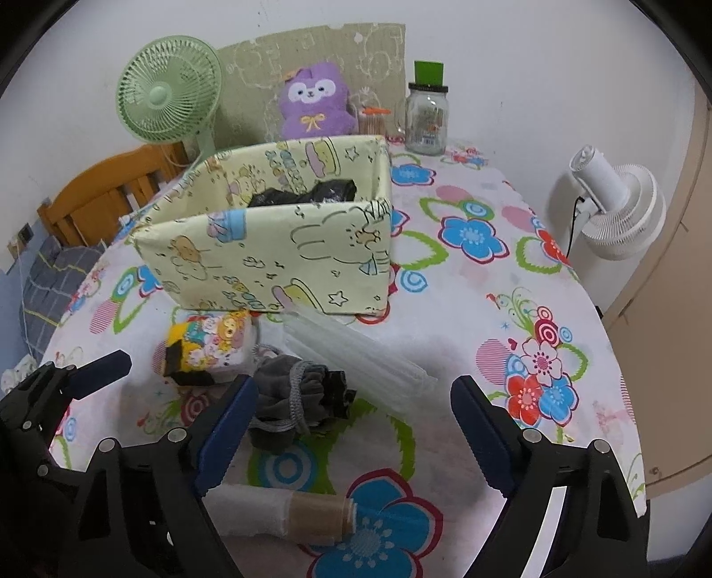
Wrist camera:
<question>I need to know which is nearer the camera, pixel (473, 129) or pixel (220, 311). Reply in plain English.</question>
<answer>Pixel (220, 311), by the look of it.</answer>
<question>What's the camera's distance to pixel (224, 451), in millimeters? Reply in plain English.</question>
<answer>Close to 73 millimetres.</answer>
<question>How far away from the viewer does pixel (518, 304) sit, in millimeters? Reply in plain English.</question>
<answer>Maybe 213 millimetres.</answer>
<question>which one closer to camera, pixel (352, 218) or pixel (470, 369)? Reply in plain English.</question>
<answer>That's pixel (352, 218).</answer>
<question>Compute the depth of pixel (152, 456) in camera coordinates. In millimeters, please. Reply in plain English.</question>
<answer>I'd say 55 millimetres.</answer>
<question>Say how far pixel (352, 218) is from pixel (220, 311). In millimeters, please. Reply in plain English.</question>
<answer>Straight line: 153 millimetres.</answer>
<question>What is the true 3D distance from pixel (473, 129) to pixel (470, 369), in millimeters? Reply in plain English.</question>
<answer>My estimate is 588 millimetres.</answer>
